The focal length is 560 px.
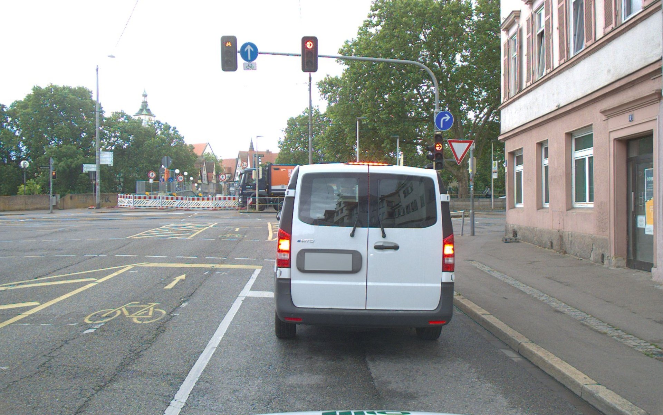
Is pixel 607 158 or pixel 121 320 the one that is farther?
pixel 607 158

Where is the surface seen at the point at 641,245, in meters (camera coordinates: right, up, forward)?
(6.15, -0.80, 11.27)

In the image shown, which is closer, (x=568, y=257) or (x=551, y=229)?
(x=568, y=257)

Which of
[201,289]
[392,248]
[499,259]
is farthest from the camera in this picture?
[499,259]

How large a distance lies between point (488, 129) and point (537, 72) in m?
34.3

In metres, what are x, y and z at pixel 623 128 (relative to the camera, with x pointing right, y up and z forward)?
(5.71, 1.44, 11.09)

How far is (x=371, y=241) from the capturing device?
17.8ft

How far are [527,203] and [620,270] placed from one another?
628 cm

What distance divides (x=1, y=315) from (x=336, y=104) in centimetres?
3791

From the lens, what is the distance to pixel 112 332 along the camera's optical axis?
6.32 meters

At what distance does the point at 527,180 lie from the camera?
17.2 meters

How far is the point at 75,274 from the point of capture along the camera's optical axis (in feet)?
34.1

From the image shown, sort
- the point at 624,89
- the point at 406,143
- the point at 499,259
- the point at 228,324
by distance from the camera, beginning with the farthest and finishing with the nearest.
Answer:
1. the point at 406,143
2. the point at 499,259
3. the point at 624,89
4. the point at 228,324

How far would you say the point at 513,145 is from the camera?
18.6 meters

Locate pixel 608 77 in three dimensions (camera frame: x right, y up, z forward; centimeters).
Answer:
(573, 254, 1176)

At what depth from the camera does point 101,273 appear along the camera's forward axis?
10.6 metres

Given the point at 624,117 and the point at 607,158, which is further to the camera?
the point at 607,158

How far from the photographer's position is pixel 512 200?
19052 mm

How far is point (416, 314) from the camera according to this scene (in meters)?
5.36

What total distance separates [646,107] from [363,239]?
24.9ft

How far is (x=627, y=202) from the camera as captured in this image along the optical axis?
1138 cm

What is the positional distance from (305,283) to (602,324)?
3975 mm

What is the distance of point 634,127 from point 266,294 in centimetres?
757
